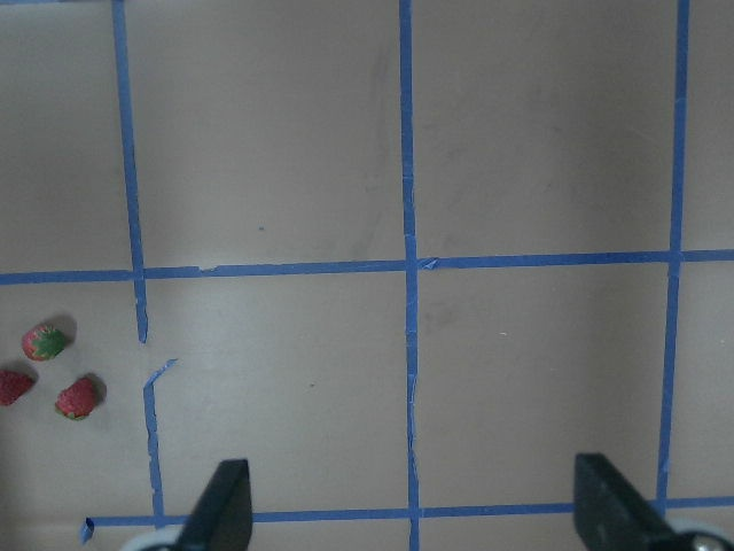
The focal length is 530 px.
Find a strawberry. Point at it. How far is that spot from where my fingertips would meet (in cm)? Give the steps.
Where the fingertips would meet: at (409, 469), depth ≈ 16.0 cm
Strawberry: at (44, 341), depth ≈ 45.7 cm
Forward = object depth − fingertip depth = 45.7 − 16.0 = 29.7 cm
Right of the fingertips ≈ -29.2 cm
Down from the fingertips ≈ -0.3 cm
Total distance = √(forward² + right² + down²) = √(29.7² + (-29.2)² + (-0.3)²) = 41.7 cm
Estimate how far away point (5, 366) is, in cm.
48.7
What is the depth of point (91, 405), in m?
0.477
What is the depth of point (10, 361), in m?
0.487
